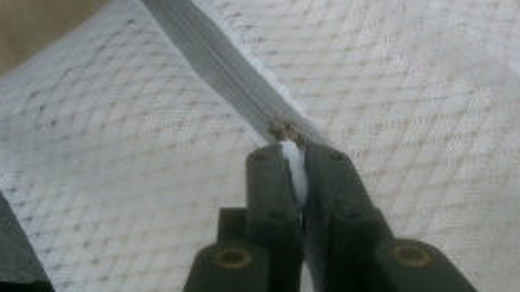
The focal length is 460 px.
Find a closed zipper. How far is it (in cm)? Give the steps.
Pixel: (212, 45)
Opposite edges: (208, 81), (240, 50)
Size in the image = sqrt((240 - 208)^2 + (81 - 50)^2) = 45 px
Physical size ≈ 1.6 cm
Depth = focal length * physical size / size in the image = 460 * 1.6 / 45 = 16.4 cm
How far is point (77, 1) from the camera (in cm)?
19.5
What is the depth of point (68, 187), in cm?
16.2
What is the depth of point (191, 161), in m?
0.159
